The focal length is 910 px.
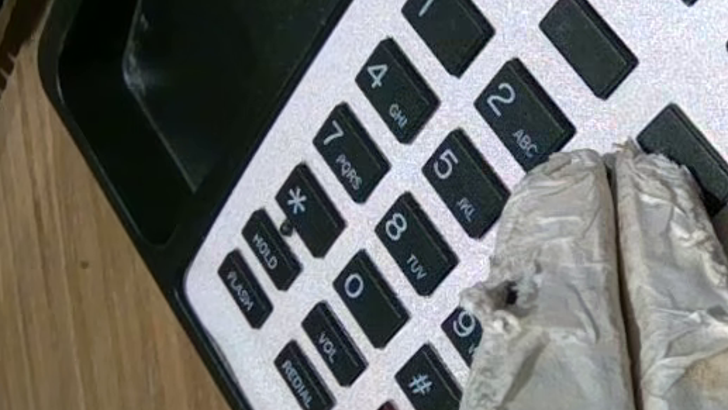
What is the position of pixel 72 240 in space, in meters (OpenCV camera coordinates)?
(-0.082, 0.011, 0.280)

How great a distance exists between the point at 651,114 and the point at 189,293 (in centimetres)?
11.5

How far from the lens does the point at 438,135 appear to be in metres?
0.15

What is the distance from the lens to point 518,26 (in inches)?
5.33

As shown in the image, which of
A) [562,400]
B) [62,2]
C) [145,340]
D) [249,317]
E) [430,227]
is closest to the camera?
[562,400]

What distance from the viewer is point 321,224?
170 mm

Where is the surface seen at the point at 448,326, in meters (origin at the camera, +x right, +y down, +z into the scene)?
(0.014, 0.020, 0.151)

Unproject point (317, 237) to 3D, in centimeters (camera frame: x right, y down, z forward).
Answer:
(-0.8, 0.6, 17.1)

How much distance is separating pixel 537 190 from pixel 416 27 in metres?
0.05

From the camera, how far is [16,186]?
297 mm

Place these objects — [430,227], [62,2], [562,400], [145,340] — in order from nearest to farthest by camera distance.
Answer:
[562,400] → [430,227] → [62,2] → [145,340]

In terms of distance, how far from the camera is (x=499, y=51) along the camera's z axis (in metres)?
0.14

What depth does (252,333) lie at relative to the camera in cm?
18.8

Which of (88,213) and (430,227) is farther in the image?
(88,213)

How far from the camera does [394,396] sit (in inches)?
6.41

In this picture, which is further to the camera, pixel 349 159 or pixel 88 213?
pixel 88 213

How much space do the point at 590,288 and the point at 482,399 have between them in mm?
18

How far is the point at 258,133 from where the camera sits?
17.9 cm

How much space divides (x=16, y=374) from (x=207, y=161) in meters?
0.14

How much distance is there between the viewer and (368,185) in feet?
0.53

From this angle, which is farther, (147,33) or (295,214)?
(147,33)

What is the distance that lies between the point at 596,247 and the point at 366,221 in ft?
0.22

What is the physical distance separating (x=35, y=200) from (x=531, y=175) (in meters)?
0.21
